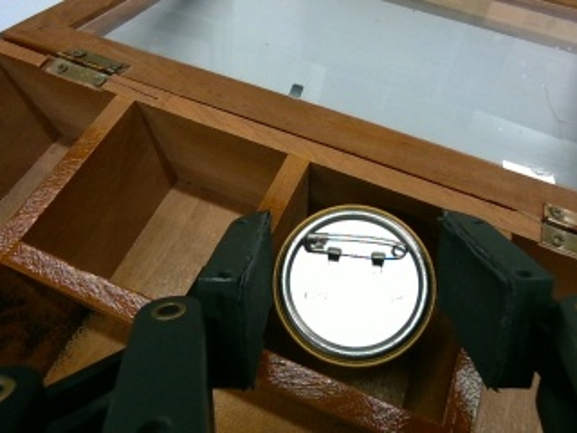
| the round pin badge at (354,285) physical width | 37 millimetres. |
